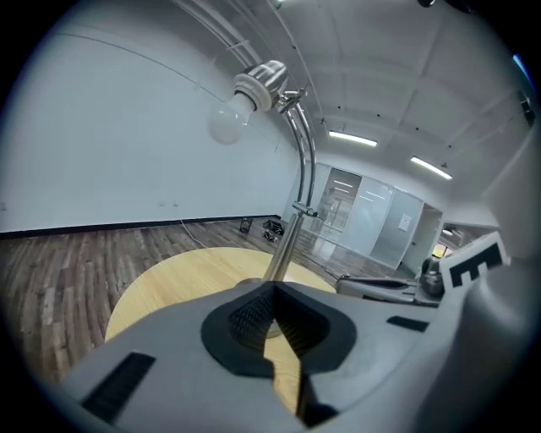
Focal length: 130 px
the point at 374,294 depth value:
10.6 cm
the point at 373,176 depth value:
337.1 cm
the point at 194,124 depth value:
150.9 cm
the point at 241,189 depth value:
290.1 cm
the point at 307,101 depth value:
280.1 cm
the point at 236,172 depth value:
259.5 cm
